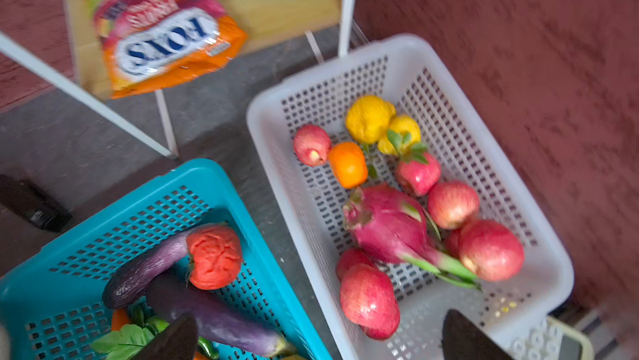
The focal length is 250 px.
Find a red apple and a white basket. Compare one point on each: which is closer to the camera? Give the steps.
Red apple: pixel (453, 199), depth ≈ 30.8 cm
White basket: pixel (396, 68), depth ≈ 36.4 cm
Compare the depths: 30.8 < 36.4
Answer: red apple
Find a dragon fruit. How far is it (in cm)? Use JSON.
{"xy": [386, 219], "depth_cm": 29.1}
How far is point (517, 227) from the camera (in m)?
0.301
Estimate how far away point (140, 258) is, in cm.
33.1
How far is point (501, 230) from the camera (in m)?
0.268
